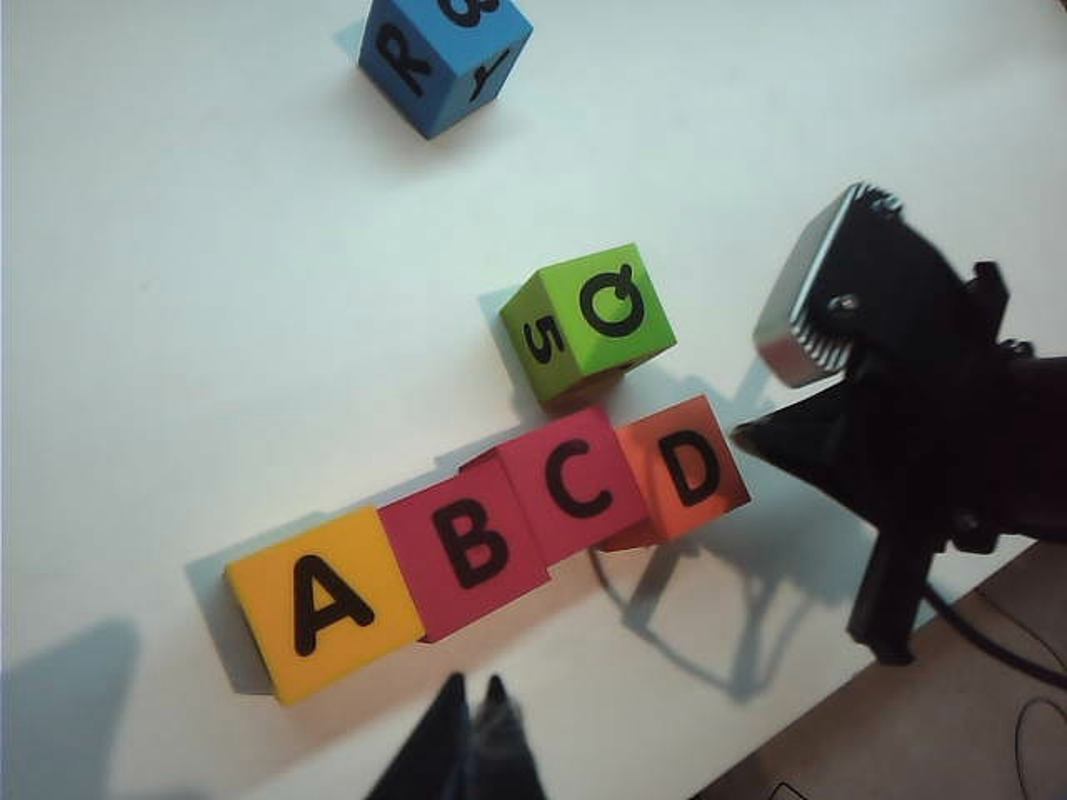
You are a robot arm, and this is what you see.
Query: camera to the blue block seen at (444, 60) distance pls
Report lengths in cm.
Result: About 32.2 centimetres
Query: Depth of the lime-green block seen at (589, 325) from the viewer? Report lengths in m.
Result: About 0.318 metres
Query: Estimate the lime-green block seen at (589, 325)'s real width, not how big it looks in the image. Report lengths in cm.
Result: About 4.9 centimetres
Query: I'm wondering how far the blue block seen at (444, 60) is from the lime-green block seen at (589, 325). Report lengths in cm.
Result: About 12.8 centimetres
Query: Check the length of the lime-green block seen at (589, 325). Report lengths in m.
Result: About 0.070 metres
